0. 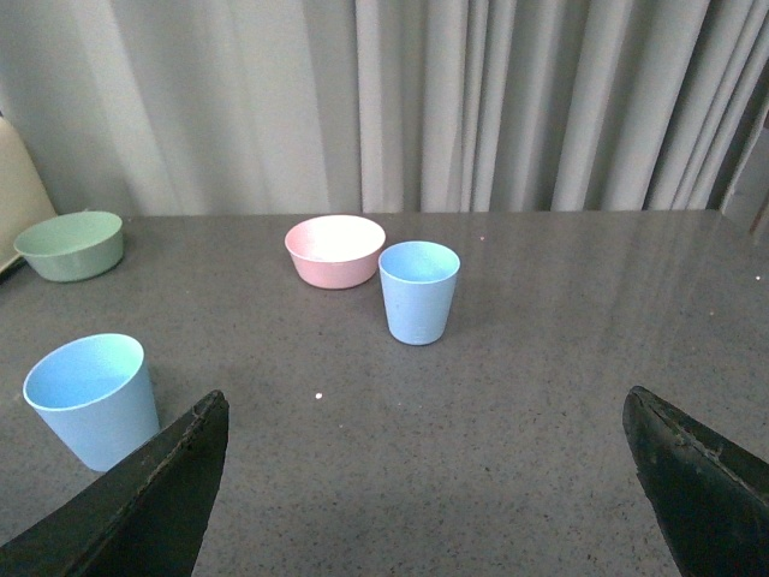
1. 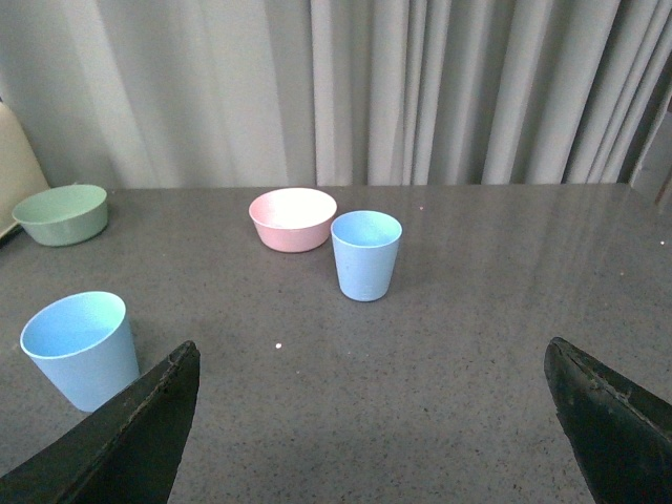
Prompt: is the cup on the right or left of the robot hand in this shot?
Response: left

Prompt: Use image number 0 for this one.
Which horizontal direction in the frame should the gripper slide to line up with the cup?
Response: left

